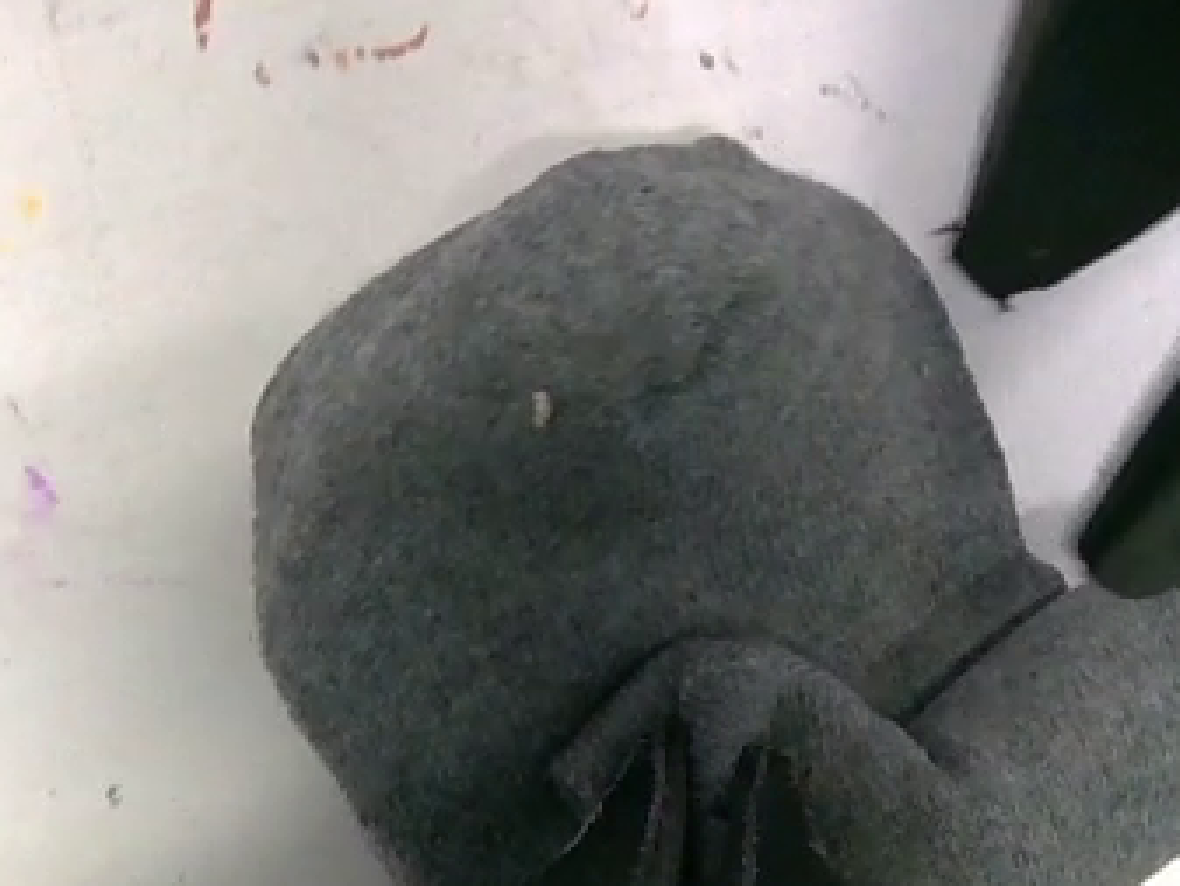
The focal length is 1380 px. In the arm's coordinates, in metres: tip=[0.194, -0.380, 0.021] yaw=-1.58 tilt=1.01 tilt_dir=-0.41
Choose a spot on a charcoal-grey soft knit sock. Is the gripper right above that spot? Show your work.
Charcoal-grey soft knit sock: pixel (639, 453)
Spot straight below the gripper: (666, 762)
Gap right in the picture ~ -0.013 m
Gap up in the picture ~ 0.034 m
Picture right, in the arm's axes = (cos(yaw), sin(yaw)) = (cos(-1.58), sin(-1.58)) = (-0.009, -1.000)
Picture up, in the arm's axes = (-sin(yaw), cos(yaw)) = (1.000, -0.009)
Move = gap right * picture right + gap up * picture up = -0.013 * (-0.009, -1.000) + 0.034 * (1.000, -0.009) = (0.034, 0.013) m
Goal = tip + move = (0.194, -0.380) + (0.034, 0.013) = (0.228, -0.367) m
Distance to move = sqrt(0.034**2 + 0.013**2) = 0.036 m
Lined up (within 0.02 m)? 0.036 >= 0.02, so no
